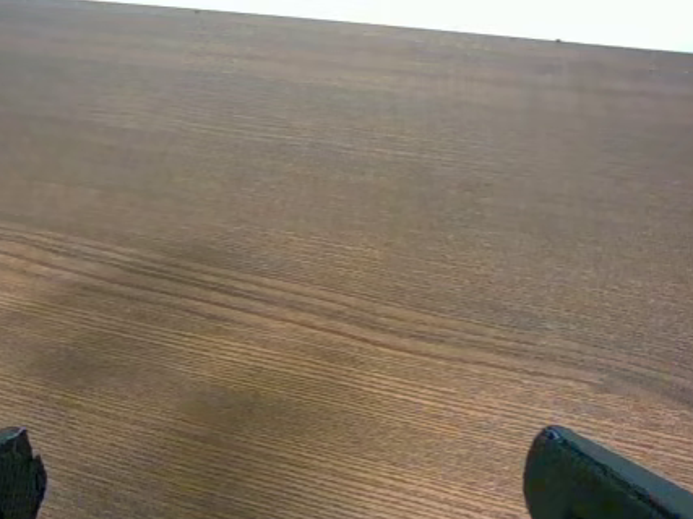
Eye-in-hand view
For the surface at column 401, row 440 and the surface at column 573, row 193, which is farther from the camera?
Looks like the surface at column 573, row 193.
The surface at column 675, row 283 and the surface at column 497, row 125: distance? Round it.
Close to 18 cm.
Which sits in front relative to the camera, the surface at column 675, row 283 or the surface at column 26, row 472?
That's the surface at column 26, row 472.
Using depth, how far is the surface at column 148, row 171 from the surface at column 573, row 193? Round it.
Around 30 cm.
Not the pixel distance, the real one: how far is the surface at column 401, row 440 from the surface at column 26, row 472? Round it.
18 cm or so.
